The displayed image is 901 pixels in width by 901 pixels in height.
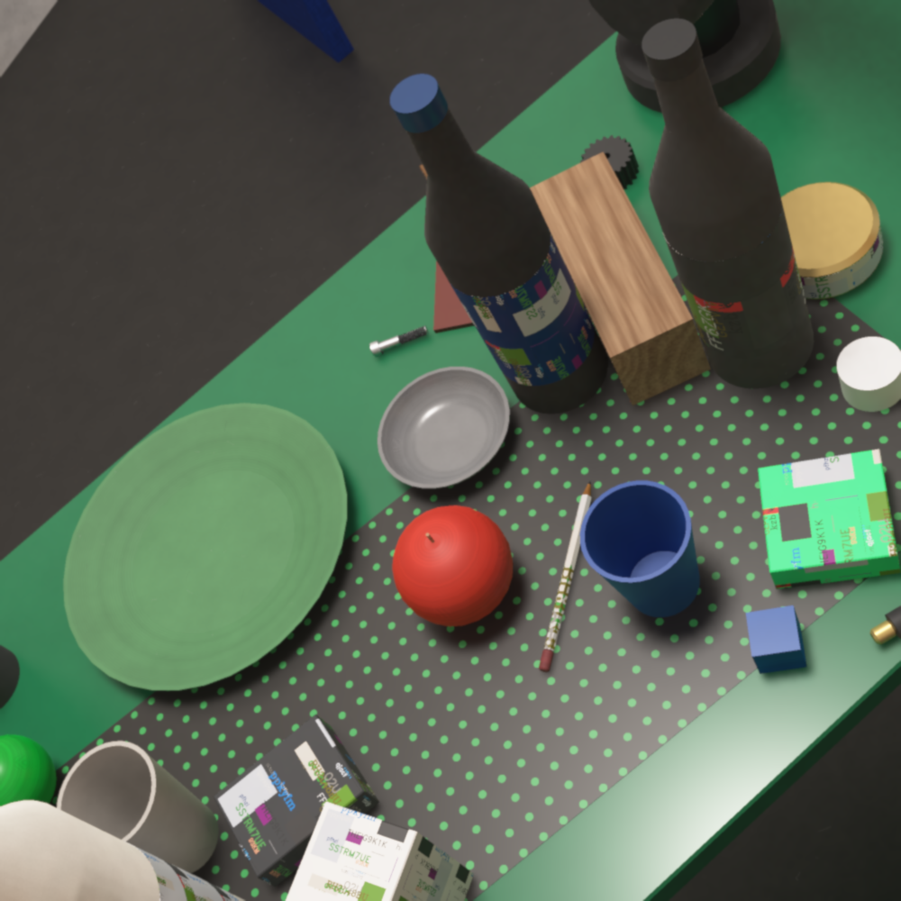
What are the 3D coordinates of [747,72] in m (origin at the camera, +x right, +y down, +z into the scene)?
(0.236, -0.301, 1.090)

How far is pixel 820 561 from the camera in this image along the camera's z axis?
33.81 inches

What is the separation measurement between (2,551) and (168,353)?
1.497 ft

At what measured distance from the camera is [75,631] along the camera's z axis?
3.440 feet

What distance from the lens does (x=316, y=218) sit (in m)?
2.530

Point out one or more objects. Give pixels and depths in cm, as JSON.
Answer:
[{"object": "block", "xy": [621, 279], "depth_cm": 97.8}, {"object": "cup", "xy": [643, 545], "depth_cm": 92.1}]

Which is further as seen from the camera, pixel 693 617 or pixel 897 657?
pixel 693 617

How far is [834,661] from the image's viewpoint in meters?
0.853

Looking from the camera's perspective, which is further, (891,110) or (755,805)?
(891,110)

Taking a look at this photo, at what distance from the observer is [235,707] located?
3.247 feet

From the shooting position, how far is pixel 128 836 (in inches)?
33.41

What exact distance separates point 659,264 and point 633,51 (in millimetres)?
252

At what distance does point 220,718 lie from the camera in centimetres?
99.0

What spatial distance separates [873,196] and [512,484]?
0.344 metres

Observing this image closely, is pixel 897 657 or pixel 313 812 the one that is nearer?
pixel 897 657

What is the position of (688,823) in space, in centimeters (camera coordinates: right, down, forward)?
(14.5, 22.8, 83.4)

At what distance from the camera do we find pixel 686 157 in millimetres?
798

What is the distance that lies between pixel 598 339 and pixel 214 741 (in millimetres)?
403
